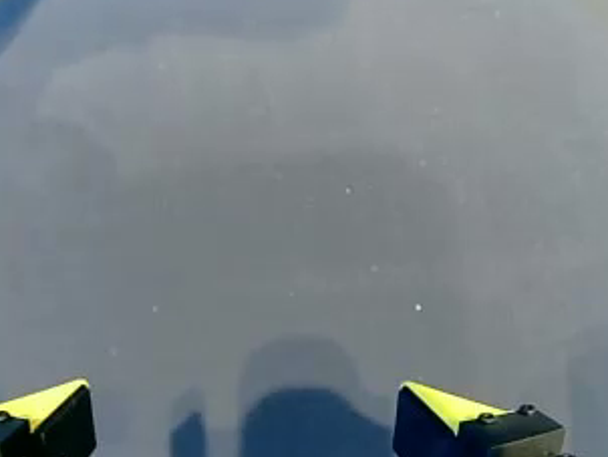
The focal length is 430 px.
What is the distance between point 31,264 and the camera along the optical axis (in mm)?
256

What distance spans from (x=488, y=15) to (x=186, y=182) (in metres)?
0.310

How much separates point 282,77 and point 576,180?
240 mm

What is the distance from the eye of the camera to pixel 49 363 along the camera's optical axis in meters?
0.232

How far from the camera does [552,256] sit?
25.7 centimetres

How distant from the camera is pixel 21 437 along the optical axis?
0.202 feet

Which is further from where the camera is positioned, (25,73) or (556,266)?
(25,73)

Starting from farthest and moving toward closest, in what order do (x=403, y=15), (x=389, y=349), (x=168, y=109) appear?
(x=403, y=15) → (x=168, y=109) → (x=389, y=349)

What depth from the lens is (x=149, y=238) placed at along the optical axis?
262 mm

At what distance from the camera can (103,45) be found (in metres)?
0.324

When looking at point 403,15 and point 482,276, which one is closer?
point 482,276

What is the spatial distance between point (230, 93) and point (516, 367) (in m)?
0.273

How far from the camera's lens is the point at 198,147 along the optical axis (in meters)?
0.285

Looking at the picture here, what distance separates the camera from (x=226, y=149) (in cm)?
28.4

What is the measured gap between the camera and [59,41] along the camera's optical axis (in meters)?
0.331

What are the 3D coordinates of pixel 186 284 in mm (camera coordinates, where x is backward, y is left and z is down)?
(-252, 72, 35)

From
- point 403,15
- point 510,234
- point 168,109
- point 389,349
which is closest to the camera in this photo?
point 389,349

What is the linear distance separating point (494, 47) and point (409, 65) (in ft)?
0.293

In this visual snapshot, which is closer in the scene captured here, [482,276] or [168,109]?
[482,276]

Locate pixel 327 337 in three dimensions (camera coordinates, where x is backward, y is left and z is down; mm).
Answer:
(-242, -14, 63)

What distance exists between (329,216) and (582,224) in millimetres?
192

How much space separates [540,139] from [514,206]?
0.068 meters

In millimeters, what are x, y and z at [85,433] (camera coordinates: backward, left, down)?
(-92, 56, 55)
